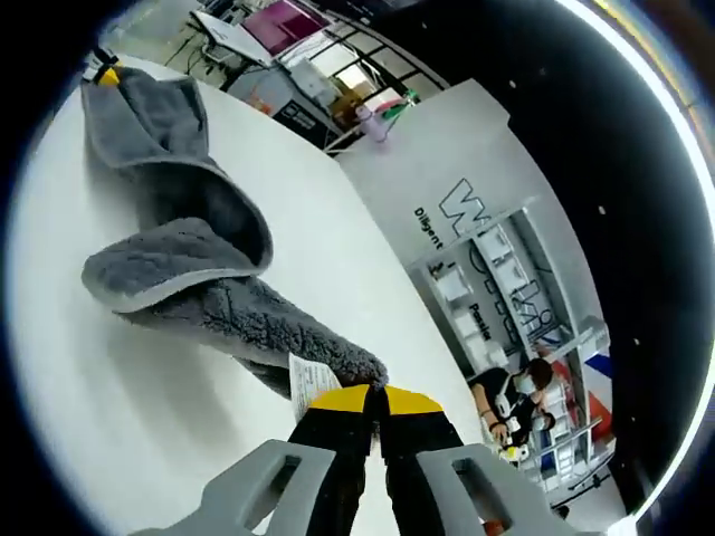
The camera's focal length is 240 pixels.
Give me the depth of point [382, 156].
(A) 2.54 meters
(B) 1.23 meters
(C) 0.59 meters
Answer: (A) 2.54 meters
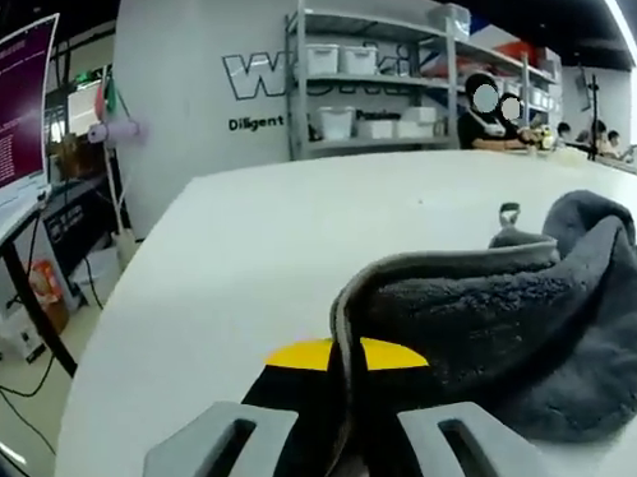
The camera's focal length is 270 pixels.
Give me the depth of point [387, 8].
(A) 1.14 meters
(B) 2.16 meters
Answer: (B) 2.16 meters
